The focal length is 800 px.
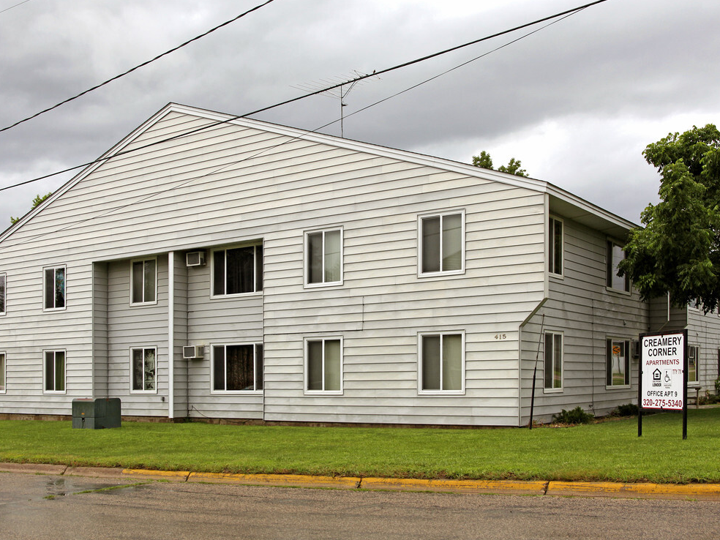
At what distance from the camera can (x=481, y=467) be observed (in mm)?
11720

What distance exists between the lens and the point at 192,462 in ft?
45.1

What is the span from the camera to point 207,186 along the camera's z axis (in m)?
24.6

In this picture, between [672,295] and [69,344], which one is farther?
[69,344]

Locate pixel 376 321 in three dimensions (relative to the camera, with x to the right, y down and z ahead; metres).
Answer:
(0.42, 1.34, 20.81)

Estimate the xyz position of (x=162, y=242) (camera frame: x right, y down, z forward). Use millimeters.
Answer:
(-6284, -875, 25457)

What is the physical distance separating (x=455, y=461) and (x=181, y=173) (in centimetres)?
1581

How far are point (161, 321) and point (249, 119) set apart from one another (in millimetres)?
7196

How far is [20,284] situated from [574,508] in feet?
82.8

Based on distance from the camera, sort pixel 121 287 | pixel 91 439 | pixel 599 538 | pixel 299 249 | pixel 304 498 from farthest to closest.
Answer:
pixel 121 287 > pixel 299 249 > pixel 91 439 > pixel 304 498 > pixel 599 538

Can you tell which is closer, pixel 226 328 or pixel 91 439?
pixel 91 439

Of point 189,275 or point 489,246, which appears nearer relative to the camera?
point 489,246

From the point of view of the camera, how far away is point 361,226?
21277 mm

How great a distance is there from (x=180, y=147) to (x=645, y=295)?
47.8ft

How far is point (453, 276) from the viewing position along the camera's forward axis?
779 inches

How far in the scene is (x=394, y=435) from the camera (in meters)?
17.9

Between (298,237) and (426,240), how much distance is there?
3.99 m

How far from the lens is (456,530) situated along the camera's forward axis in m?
8.28

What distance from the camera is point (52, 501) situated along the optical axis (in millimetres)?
10943

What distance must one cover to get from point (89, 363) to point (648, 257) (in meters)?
18.0

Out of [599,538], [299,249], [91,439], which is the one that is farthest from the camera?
[299,249]

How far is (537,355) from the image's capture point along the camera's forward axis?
63.9 ft

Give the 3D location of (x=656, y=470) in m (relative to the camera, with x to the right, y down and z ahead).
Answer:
(3.87, 2.62, 10.56)
